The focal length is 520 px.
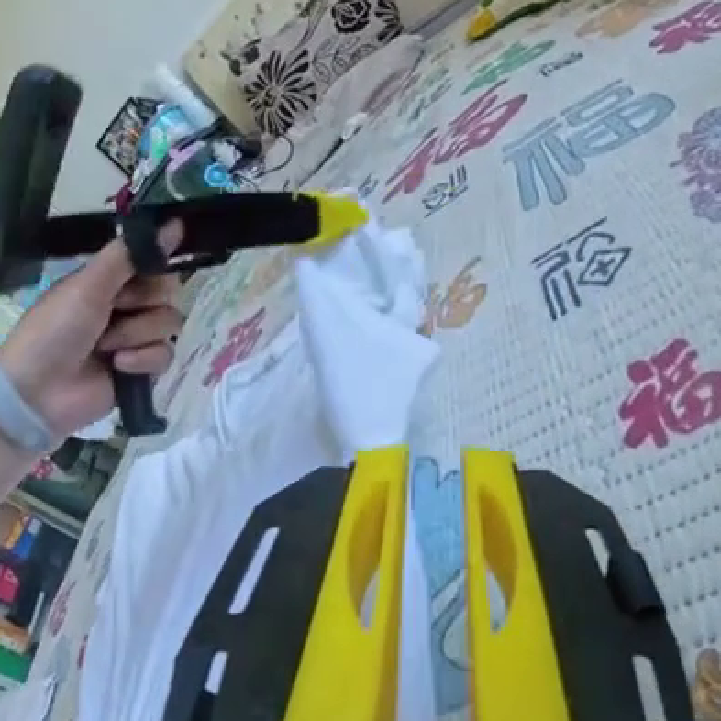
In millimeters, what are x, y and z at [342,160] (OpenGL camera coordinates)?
(-49, 443, -1129)

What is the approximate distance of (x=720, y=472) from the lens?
5.80 inches

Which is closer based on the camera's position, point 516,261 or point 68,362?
point 68,362

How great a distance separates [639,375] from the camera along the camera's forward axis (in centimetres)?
20.1

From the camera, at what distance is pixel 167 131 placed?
6.439 feet

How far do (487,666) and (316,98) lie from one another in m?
1.840

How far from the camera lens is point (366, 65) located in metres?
1.435

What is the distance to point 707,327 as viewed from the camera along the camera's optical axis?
0.189 meters

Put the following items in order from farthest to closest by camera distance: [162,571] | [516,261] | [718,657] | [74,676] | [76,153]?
[76,153], [74,676], [162,571], [516,261], [718,657]

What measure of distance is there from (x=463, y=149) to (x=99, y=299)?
0.442m

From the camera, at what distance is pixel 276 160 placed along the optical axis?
5.203 feet

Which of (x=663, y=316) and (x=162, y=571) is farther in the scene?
(x=162, y=571)

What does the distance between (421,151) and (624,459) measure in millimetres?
597

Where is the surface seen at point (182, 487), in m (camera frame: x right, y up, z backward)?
(-0.202, -0.133, -0.555)

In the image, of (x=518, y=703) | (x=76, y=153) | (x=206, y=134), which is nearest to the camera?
(x=518, y=703)

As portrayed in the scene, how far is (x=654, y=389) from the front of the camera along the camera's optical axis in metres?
0.191

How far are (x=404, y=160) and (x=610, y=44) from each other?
31.6 centimetres

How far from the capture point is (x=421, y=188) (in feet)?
1.867

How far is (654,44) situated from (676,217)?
319 mm

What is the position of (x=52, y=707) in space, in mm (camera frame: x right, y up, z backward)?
(-458, -450, -556)

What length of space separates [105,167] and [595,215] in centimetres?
275.7

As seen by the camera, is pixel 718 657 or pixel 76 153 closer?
pixel 718 657

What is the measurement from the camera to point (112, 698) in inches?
15.71
